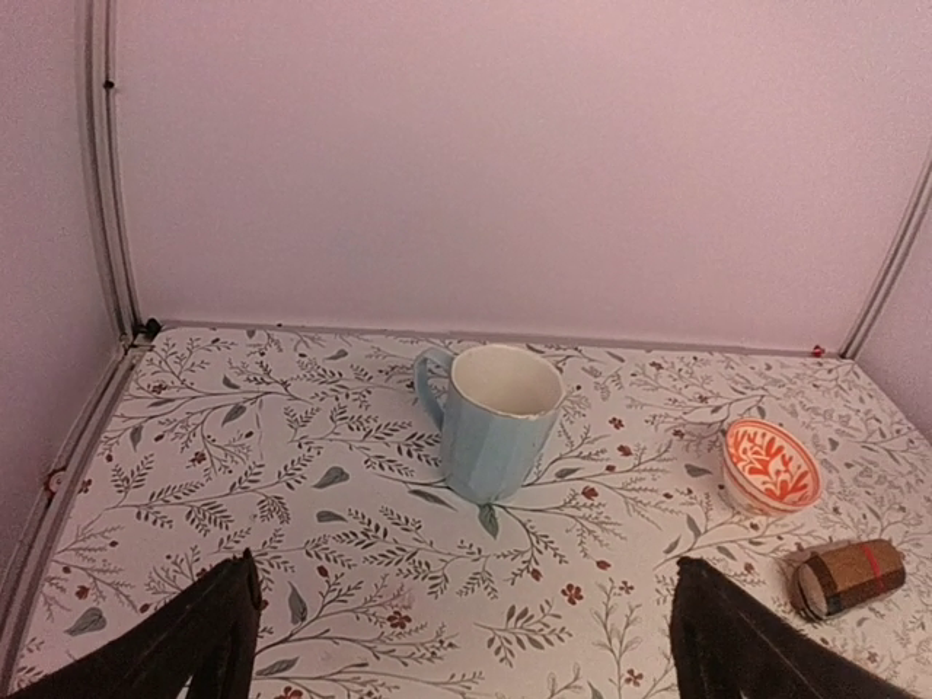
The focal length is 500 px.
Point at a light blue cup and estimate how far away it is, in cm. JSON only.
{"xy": [497, 418], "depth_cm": 31.8}
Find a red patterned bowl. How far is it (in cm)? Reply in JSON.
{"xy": [772, 469], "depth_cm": 43.2}
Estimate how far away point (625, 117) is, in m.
0.489
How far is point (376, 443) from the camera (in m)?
0.429
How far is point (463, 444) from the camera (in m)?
0.345
